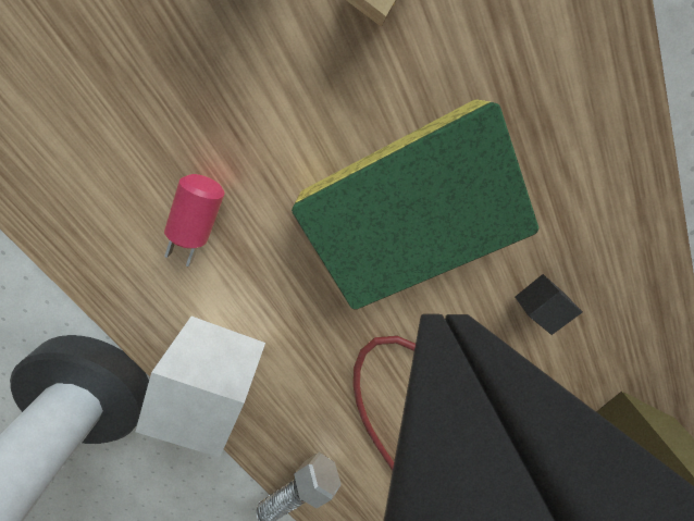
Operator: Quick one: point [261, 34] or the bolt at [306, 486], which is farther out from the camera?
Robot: The bolt at [306, 486], by depth.
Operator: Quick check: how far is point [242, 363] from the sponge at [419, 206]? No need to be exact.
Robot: Around 148 millimetres, point to point.
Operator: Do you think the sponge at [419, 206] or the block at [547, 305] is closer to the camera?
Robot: I'd say the sponge.
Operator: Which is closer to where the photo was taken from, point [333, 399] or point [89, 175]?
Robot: Point [89, 175], it seems.
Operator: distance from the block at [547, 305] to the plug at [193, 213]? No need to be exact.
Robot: Estimated: 203 millimetres.
